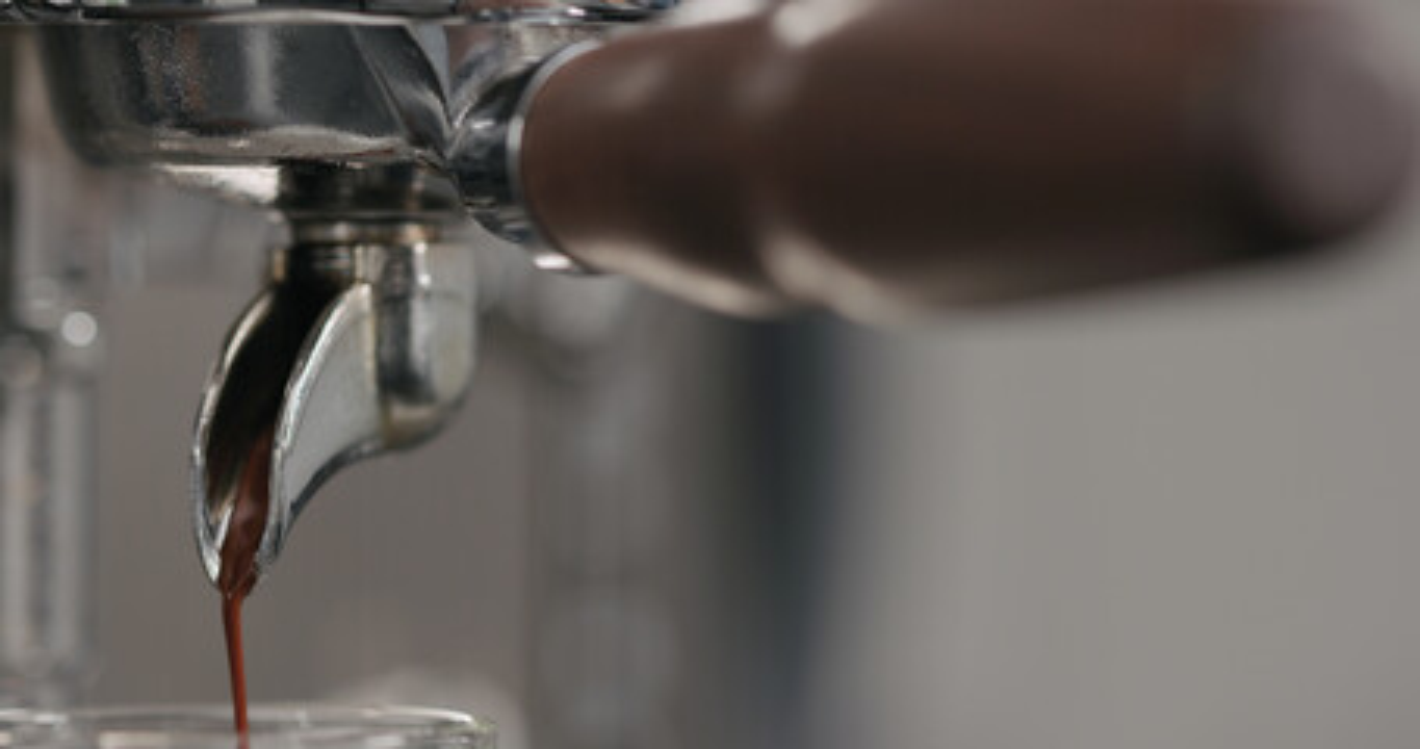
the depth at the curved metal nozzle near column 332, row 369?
468 millimeters

